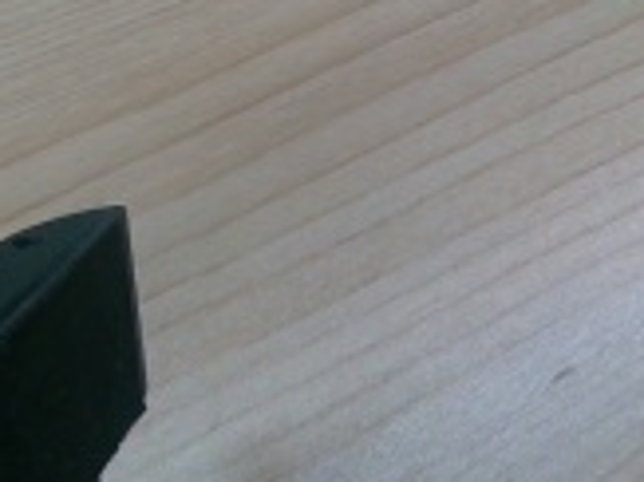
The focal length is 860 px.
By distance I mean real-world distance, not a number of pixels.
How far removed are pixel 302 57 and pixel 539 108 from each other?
0.047 meters

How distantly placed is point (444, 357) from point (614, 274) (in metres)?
0.032

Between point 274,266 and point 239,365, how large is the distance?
0.018m

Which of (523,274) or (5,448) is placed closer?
(5,448)

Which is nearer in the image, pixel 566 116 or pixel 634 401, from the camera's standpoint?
pixel 634 401

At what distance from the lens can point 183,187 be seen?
156 millimetres

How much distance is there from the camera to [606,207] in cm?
14.5

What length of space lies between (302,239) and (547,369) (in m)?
0.047

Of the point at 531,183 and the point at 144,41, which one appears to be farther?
the point at 144,41

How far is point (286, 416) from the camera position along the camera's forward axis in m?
0.135

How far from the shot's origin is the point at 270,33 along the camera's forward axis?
6.71 inches

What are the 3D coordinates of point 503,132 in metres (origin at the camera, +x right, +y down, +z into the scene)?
(0.034, -0.020, 0.154)

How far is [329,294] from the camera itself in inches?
5.66

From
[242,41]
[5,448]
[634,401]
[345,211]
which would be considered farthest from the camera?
[242,41]

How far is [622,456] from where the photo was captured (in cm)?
12.6

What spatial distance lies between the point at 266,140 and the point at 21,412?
3.61 inches

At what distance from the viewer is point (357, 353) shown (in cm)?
13.9

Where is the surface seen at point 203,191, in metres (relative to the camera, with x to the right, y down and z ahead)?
(-0.020, -0.009, 0.156)

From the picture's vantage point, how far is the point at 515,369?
134mm

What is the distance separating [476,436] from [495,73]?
70 millimetres

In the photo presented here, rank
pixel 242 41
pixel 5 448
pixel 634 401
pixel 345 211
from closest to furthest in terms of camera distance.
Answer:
pixel 5 448
pixel 634 401
pixel 345 211
pixel 242 41

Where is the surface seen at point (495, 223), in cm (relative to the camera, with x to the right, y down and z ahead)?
(3.0, -0.3, 14.6)

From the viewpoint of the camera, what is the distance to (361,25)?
0.169 m
